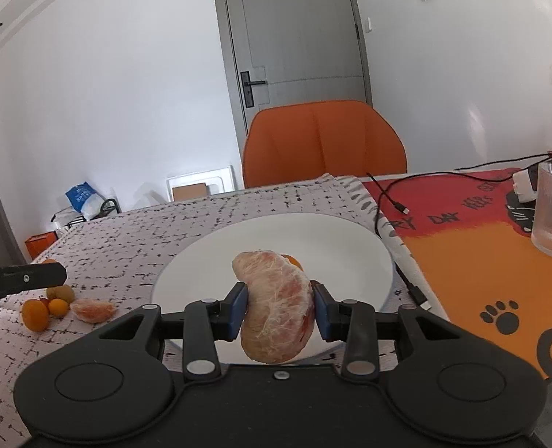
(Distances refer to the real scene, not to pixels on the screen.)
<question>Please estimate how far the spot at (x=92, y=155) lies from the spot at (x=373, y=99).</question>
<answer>2.02 metres or so.</answer>
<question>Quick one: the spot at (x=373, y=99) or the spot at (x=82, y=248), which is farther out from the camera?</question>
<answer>I think the spot at (x=373, y=99).</answer>
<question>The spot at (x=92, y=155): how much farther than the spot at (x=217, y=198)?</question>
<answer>1.14 metres more distance.</answer>
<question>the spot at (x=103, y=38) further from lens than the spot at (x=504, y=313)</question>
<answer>Yep</answer>
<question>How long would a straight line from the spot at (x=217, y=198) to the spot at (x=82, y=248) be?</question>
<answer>roughly 0.29 metres</answer>
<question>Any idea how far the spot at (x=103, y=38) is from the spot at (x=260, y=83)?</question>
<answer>~1.24 metres</answer>
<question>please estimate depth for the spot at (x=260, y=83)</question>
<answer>Close to 1.52 metres.</answer>
